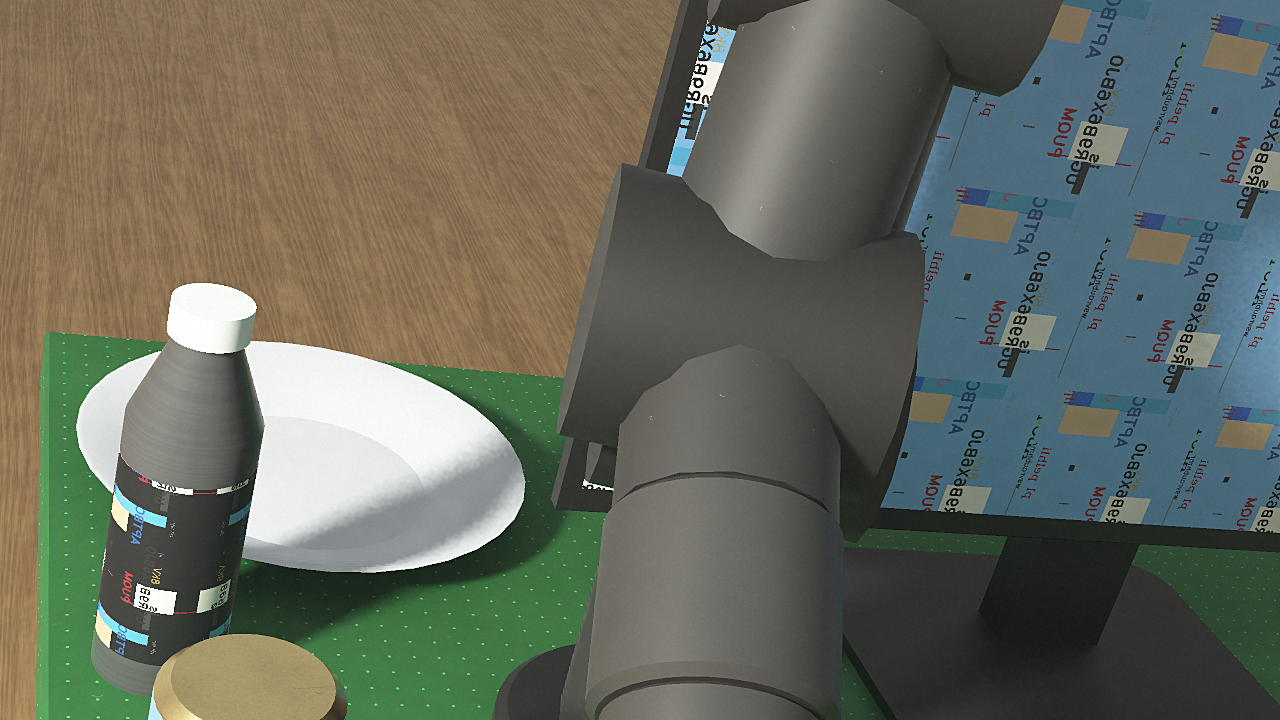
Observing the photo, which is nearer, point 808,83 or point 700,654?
point 700,654

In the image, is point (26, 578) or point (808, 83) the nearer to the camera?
point (808, 83)

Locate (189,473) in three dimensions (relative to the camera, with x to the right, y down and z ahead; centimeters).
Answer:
(-16.2, 4.1, 64.0)

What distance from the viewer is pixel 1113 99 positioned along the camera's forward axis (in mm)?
713

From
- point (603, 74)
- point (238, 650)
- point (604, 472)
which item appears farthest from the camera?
point (603, 74)

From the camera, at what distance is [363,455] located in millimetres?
877

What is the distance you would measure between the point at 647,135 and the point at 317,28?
3.413m

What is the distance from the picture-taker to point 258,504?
81.4cm

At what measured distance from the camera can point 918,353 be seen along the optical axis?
746 mm

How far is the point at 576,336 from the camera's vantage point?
57.8 cm

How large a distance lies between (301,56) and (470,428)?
117.59 inches

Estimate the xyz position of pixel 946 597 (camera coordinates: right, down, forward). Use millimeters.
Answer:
(152, 118, 881)

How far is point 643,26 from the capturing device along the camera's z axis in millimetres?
4661

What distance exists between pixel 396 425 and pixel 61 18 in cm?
296.1

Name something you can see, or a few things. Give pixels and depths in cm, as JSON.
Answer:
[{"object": "plate", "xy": [347, 462], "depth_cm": 86.7}]

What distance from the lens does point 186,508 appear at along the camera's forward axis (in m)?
0.647

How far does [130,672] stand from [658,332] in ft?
0.939

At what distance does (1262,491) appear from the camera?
0.842 metres
